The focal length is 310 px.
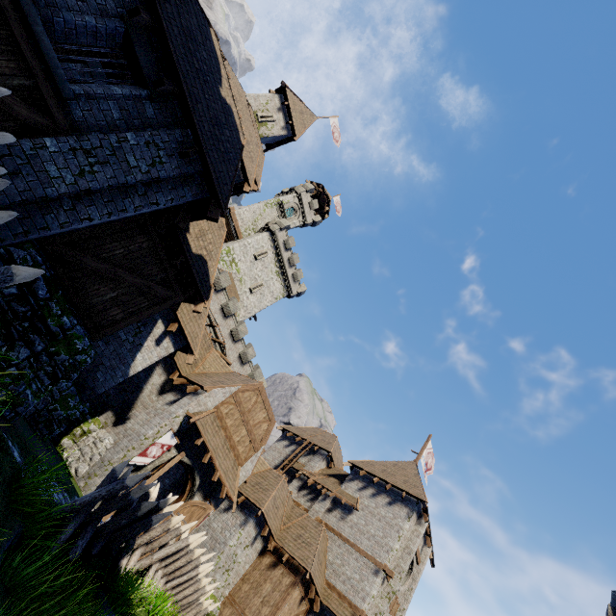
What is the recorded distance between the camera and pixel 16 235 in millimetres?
5699

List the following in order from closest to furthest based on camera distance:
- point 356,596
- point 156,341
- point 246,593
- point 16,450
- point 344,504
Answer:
point 16,450 < point 156,341 < point 246,593 < point 356,596 < point 344,504

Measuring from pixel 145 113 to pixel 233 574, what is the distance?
22941mm

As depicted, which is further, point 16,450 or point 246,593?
point 246,593

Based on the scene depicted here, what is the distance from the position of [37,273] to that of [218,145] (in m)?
6.10

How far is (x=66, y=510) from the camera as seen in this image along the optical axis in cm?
650

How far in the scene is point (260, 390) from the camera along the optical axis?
18219mm

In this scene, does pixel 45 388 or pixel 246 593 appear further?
pixel 246 593

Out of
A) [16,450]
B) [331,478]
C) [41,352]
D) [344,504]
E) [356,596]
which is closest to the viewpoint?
[16,450]

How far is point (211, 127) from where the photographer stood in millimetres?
8273

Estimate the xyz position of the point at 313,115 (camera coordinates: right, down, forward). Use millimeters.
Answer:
(503, -18245, 29266)

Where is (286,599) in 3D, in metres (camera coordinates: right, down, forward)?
(-1.20, 16.10, 17.03)

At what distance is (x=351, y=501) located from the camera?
24.0 meters

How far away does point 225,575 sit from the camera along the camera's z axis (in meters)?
17.7

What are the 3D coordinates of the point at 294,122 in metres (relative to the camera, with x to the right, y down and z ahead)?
(-1.16, -15.41, 25.61)

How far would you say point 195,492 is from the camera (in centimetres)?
1568

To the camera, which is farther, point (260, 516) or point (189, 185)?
point (260, 516)

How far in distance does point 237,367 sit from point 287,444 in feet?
32.2

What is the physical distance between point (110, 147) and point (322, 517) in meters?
26.8

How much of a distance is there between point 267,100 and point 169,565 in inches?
1102

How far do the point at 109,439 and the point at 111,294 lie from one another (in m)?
8.56

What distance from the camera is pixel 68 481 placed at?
10.2 metres

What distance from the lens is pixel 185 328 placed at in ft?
46.1
